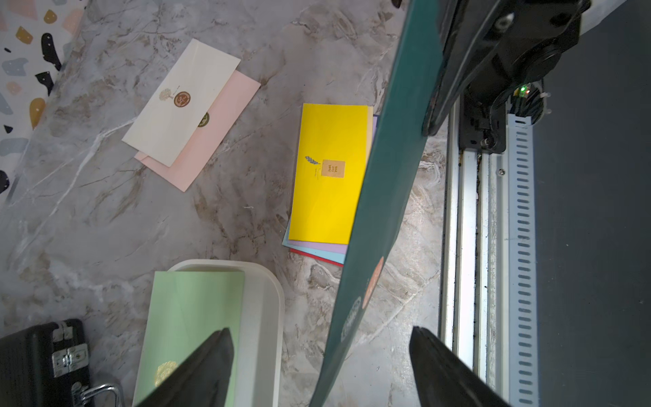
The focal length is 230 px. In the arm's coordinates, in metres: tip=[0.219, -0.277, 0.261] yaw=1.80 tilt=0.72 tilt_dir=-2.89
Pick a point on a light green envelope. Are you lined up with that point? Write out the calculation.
Light green envelope: at (195, 306)
Going straight down, the gripper lands at: (326, 293)
Gap right in the image ≈ -0.164 m
Gap up in the image ≈ -0.009 m
Image right, in the arm's axes = (cos(yaw), sin(yaw)) = (cos(1.80), sin(1.80)) = (-0.227, 0.974)
Image up, in the arm's axes = (-sin(yaw), cos(yaw)) = (-0.974, -0.227)
Move = gap right × image right + gap up × image up = -0.164 × (-0.227, 0.974) + (-0.009) × (-0.974, -0.227) = (0.046, -0.158) m
Target = tip + move = (0.219, -0.277) + (0.046, -0.158) = (0.265, -0.435) m
Distance to move = √(0.046² + (-0.158)²) = 0.165 m
Lined up (within 0.02 m)? 0.165 ≥ 0.02, so no
